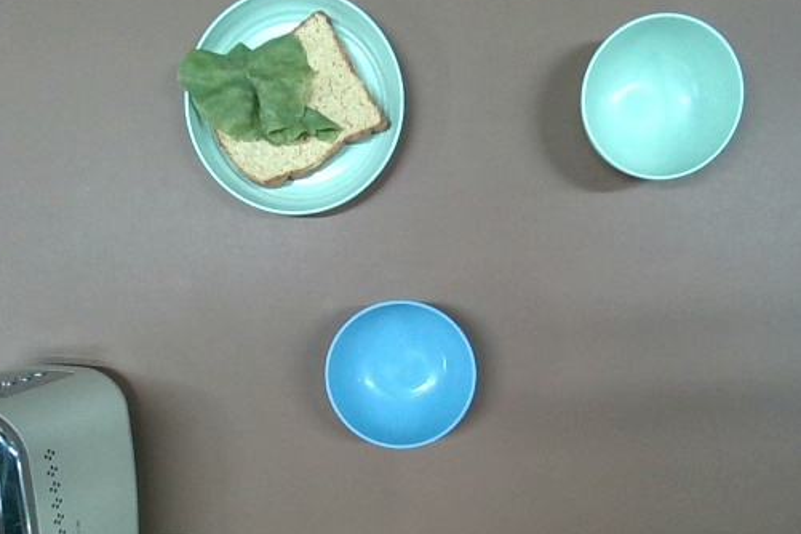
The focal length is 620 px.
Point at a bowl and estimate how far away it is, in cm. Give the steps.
Location: (662, 82)
Edges: (661, 13), (661, 178)
Apparent size = 178 - 13 = 165 px
Actual size ≈ 13.7 cm
Depth = focal length · actual size / apparent size = 620 · 13.7 / 165 = 51.5 cm
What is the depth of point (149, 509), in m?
0.640
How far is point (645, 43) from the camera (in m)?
0.541
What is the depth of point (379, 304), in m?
0.555
